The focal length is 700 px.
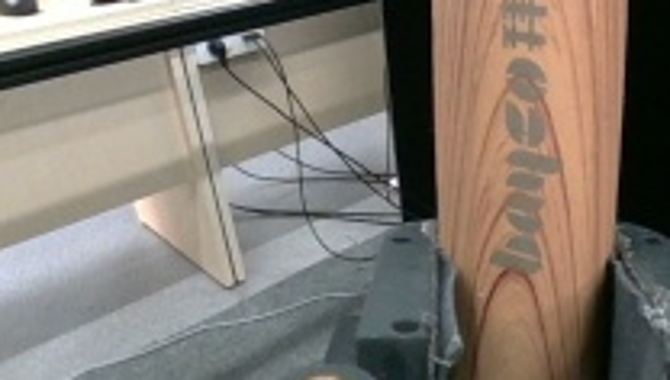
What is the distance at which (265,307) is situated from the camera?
1750mm

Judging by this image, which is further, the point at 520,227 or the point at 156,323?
the point at 156,323

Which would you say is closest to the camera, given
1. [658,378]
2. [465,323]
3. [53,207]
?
[658,378]

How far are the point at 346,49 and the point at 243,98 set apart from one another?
29.3 centimetres

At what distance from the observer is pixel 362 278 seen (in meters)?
1.805

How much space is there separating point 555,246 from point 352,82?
5.799 ft

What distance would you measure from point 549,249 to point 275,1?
1126 millimetres

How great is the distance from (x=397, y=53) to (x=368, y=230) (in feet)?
2.189

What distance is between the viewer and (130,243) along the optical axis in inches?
85.44

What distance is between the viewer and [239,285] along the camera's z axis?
6.137 feet

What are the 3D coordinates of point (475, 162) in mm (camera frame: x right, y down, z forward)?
(18, -4, 88)

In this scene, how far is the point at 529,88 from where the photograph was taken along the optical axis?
84 millimetres

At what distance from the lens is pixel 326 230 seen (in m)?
2.053

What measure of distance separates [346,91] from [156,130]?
0.484 meters

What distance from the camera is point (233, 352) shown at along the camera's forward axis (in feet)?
5.297

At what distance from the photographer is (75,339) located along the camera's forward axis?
1.757 metres

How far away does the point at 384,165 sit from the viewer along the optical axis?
2111 mm

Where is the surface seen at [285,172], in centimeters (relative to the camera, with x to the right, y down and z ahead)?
(-15.4, -5.6, 241.0)

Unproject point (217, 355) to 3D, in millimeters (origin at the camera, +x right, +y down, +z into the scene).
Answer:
(-255, 374, 1615)

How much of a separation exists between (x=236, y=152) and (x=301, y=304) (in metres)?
0.398

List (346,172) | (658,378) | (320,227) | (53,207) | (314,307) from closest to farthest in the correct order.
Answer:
(658,378)
(53,207)
(314,307)
(320,227)
(346,172)

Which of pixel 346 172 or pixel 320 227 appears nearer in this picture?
pixel 320 227
